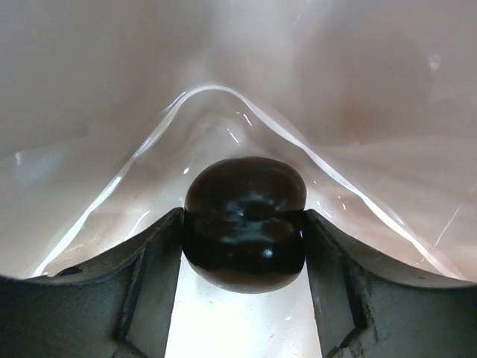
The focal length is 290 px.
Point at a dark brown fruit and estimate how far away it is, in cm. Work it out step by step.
Location: (242, 242)
Edges: (242, 292), (245, 157)
Size in pixels = √((245 − 242)² + (292 − 157)²) = 135 px
Real size ≈ 6.2 cm
Depth = focal length × real size / size in pixels = 290 × 6.2 / 135 = 13.3 cm
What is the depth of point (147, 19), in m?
0.162
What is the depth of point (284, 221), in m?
0.129
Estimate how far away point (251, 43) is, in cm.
16.9
